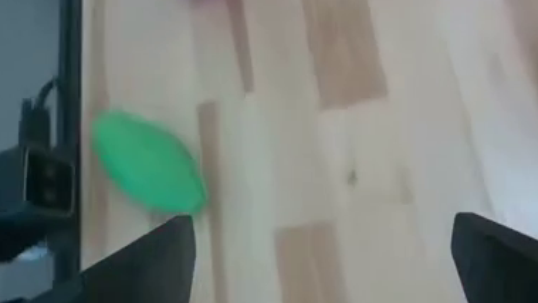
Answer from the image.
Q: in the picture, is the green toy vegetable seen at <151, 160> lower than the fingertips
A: No.
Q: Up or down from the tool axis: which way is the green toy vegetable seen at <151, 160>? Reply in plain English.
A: To aim directly at the green toy vegetable seen at <151, 160>, the end effector must shift, in its own frame, down.
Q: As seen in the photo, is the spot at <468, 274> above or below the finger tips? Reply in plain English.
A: In the photo, the spot at <468, 274> is below the finger tips.
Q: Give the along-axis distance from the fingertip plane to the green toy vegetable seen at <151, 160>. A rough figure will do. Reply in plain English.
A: The fingertips would draw even with the green toy vegetable seen at <151, 160> after a forward move of 18 cm.
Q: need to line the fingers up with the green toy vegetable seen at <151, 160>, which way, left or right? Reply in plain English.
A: The side of the gripper that the green toy vegetable seen at <151, 160> is on is the left.
